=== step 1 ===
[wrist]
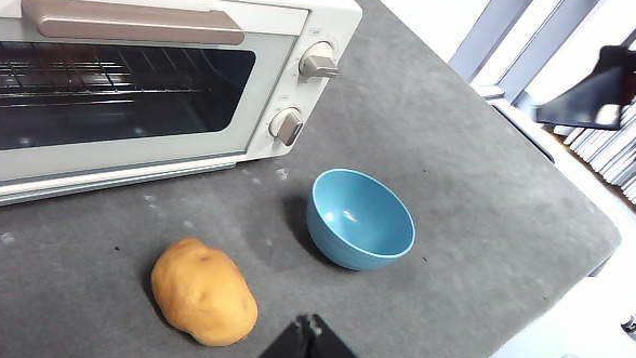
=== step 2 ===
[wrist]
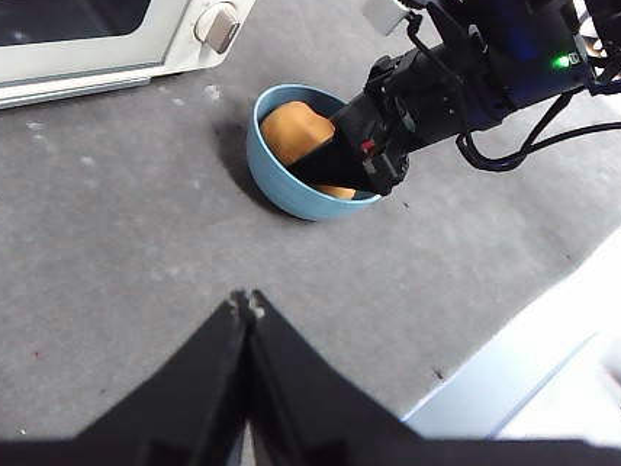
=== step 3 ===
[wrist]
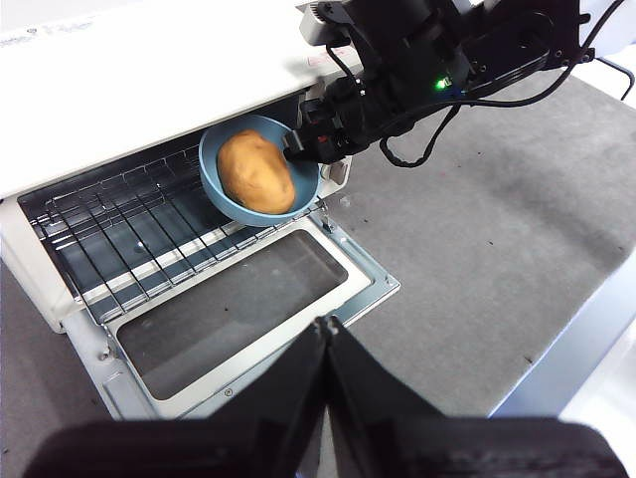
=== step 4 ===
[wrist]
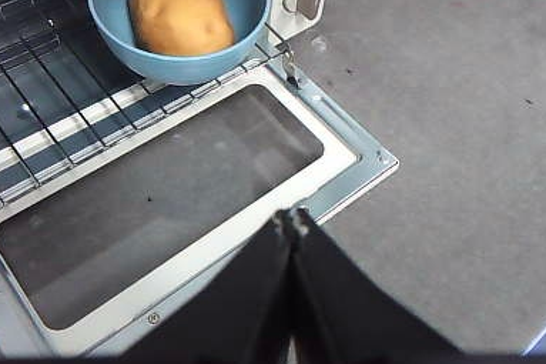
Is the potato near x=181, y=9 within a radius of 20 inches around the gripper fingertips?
Yes.
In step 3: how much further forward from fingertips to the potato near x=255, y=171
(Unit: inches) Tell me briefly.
12.6 inches ahead.
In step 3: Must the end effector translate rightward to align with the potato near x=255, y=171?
No.
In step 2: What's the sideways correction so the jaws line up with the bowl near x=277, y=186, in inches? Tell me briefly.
Looks like 0.9 inches right.
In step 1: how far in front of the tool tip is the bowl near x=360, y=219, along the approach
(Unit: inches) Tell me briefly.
Close to 16.6 inches.
